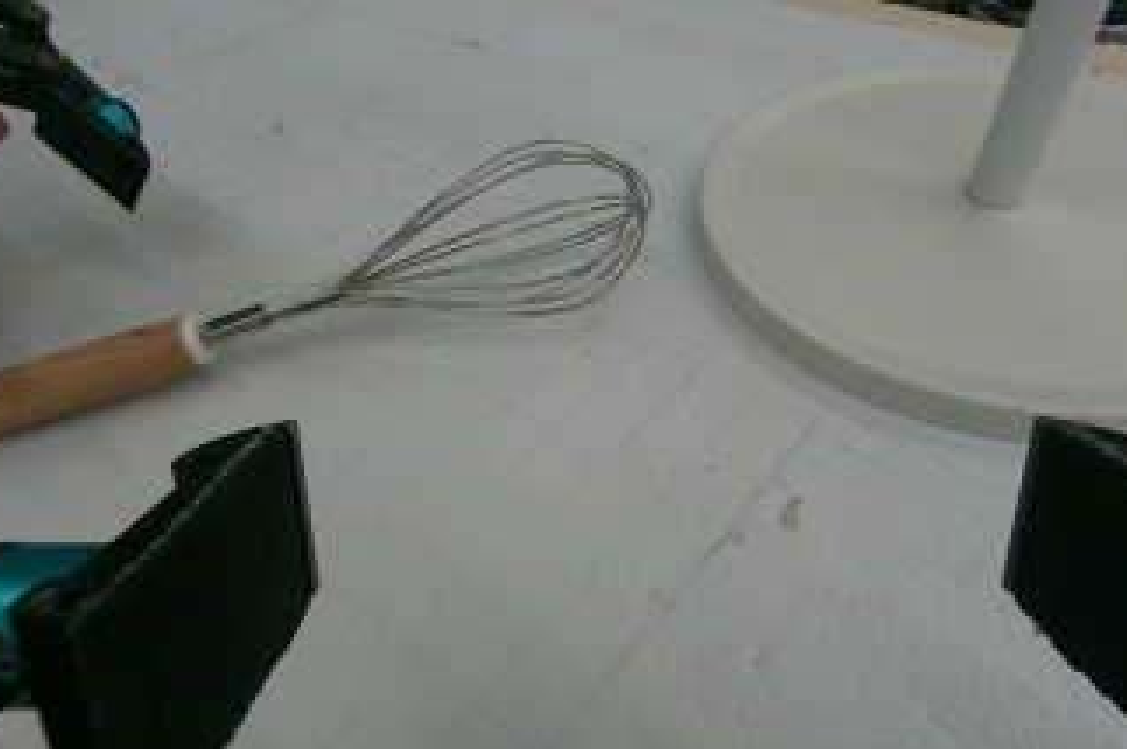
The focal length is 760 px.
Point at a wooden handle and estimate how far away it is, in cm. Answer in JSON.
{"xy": [127, 362], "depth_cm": 23.3}
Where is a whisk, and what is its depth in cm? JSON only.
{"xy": [537, 257], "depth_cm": 27.8}
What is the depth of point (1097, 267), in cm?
23.9
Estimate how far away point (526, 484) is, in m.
0.21
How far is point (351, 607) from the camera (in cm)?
18.8
